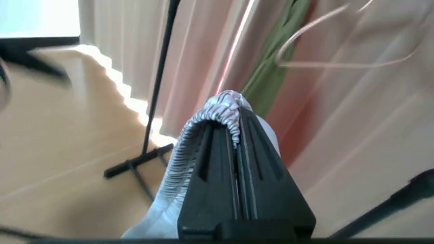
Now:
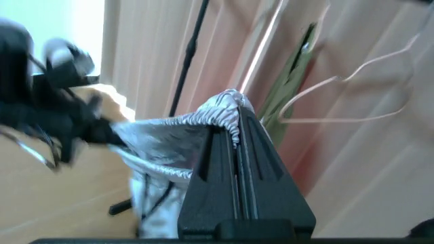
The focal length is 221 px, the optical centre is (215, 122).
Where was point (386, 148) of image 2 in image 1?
[390, 98]
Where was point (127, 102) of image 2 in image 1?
[113, 63]
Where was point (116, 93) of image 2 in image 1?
[100, 55]
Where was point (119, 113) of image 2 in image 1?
[105, 76]
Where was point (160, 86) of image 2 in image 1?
[146, 42]
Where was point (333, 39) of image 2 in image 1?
out of view
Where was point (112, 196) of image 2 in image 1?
[107, 160]
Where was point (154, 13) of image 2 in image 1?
out of view
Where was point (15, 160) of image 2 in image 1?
[0, 129]
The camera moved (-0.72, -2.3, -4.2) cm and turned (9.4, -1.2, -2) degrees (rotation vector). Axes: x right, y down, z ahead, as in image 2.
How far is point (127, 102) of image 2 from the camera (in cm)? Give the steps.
In image 1: (113, 63)
Lens distortion: small
With the camera's turn undone = (113, 63) rotated by (-9.4, 1.2, 2) degrees = (123, 98)
Parallax in x = 123 - 127 = -4 px, too small to triangulate
Estimated depth ≈ 125.5 cm
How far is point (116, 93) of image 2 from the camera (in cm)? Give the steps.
In image 1: (100, 55)
Lens distortion: small
With the camera's turn undone = (100, 55) rotated by (-9.4, 1.2, 2) degrees = (111, 90)
Parallax in x = 111 - 116 = -5 px, too small to triangulate
Estimated depth ≈ 130.1 cm
